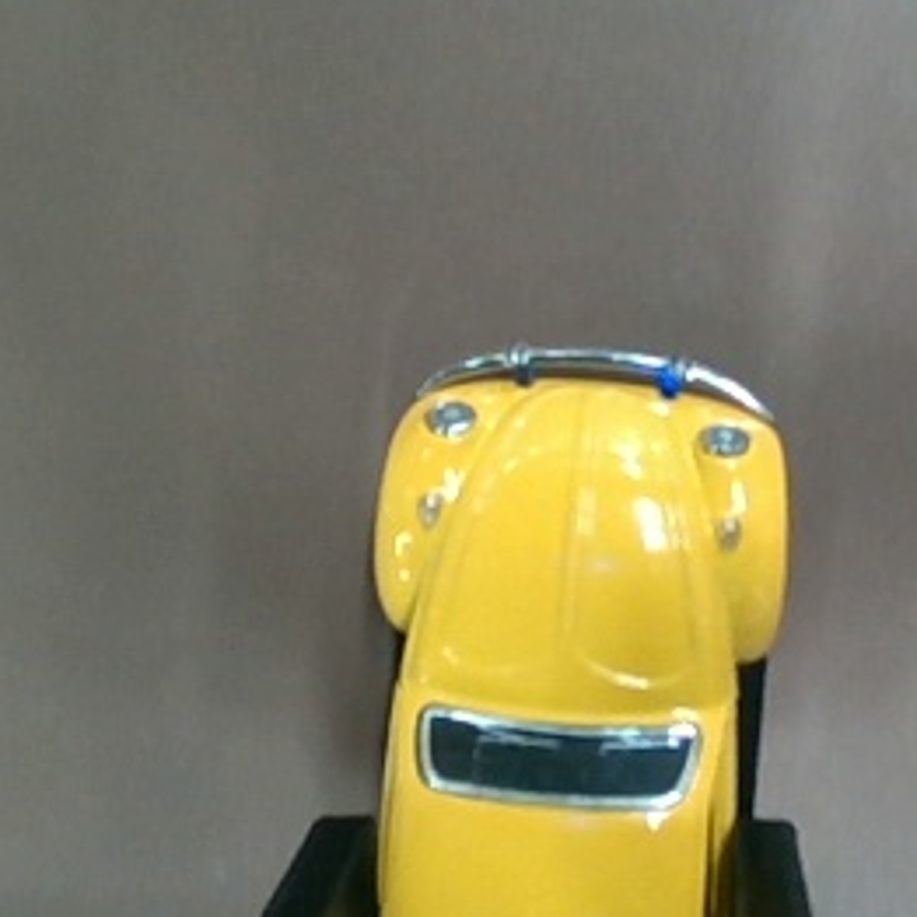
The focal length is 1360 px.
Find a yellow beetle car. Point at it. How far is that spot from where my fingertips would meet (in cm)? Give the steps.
Where the fingertips would meet: at (560, 897), depth ≈ 16.4 cm
Yellow beetle car: at (561, 789), depth ≈ 13.9 cm
Ahead = object depth − fingertip depth = 13.9 − 16.4 = -2.5 cm
Right of the fingertips ≈ 0.2 cm
Down from the fingertips ≈ -2.0 cm
Straight-line distance = √(ahead² + right² + down²) = √((-2.5)² + 0.2² + (-2.0)²) = 3.2 cm
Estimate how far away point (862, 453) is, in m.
0.17
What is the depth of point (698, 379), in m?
0.16
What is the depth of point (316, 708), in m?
0.17
